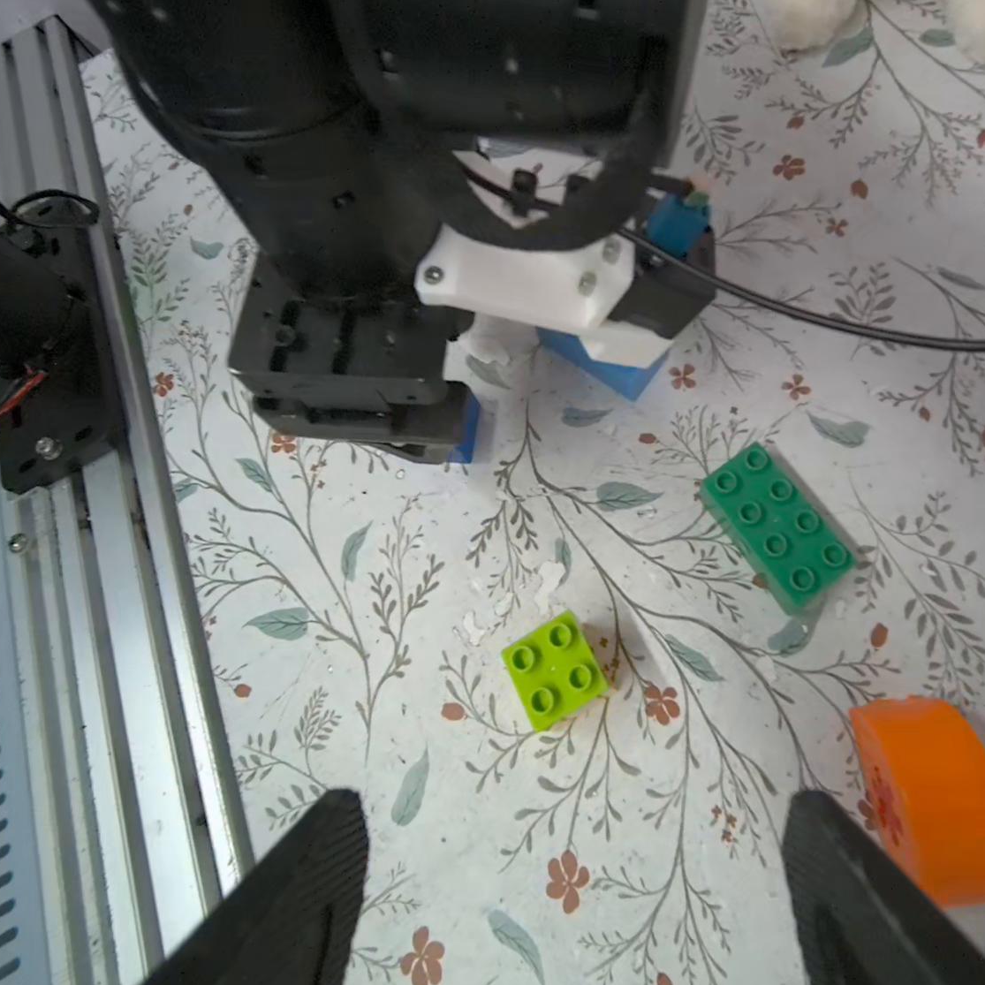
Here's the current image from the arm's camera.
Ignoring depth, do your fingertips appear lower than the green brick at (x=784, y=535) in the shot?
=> Yes
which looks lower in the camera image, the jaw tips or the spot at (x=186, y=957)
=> The spot at (x=186, y=957)
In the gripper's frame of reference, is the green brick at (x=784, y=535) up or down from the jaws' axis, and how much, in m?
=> Down by 0.039 metres
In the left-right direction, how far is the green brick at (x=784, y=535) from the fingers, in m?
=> Right by 0.086 metres
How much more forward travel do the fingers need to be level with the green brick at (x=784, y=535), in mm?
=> Approx. 153 millimetres
